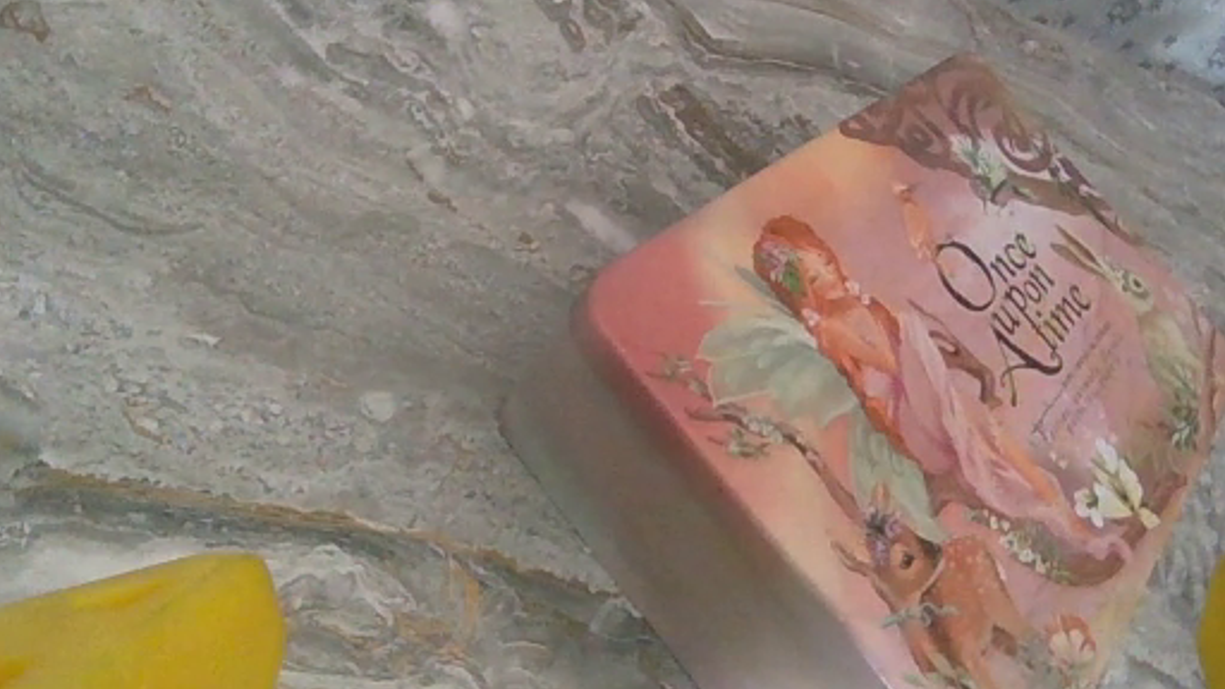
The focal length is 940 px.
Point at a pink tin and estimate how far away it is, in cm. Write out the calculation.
Pixel: (905, 446)
Edges: (716, 200), (1097, 685)
Span in the image = √((1097 - 716)² + (685 - 200)²) = 617 px
Actual span ≈ 17.7 cm
Distance from the camera = focal length · actual span / span in the image = 940 · 17.7 / 617 = 27.0 cm
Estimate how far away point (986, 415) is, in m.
0.298
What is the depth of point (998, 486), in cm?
28.5
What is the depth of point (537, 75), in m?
0.394
